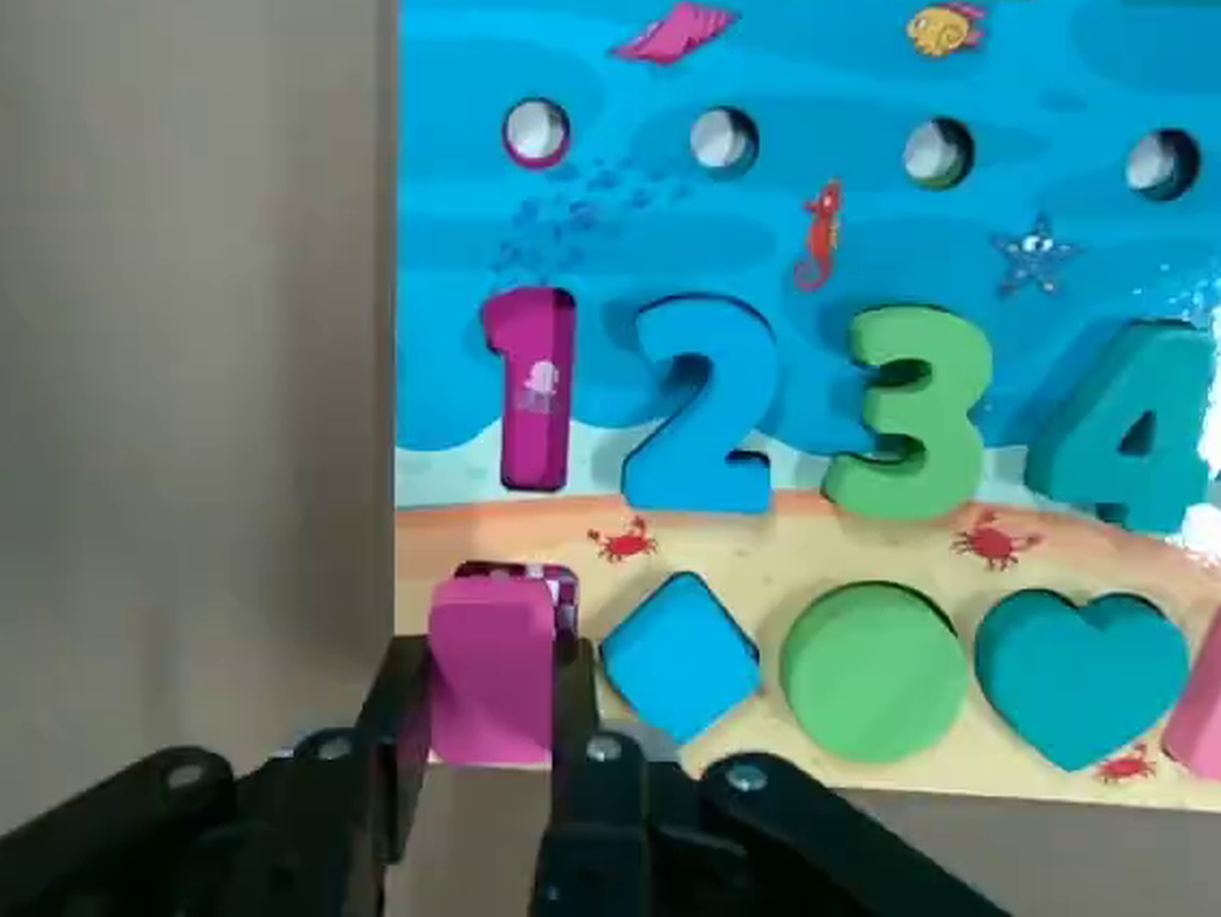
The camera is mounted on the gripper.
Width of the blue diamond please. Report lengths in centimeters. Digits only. 2.8
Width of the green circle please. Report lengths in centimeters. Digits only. 3.8
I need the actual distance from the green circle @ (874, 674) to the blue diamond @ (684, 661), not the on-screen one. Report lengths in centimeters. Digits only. 3.9
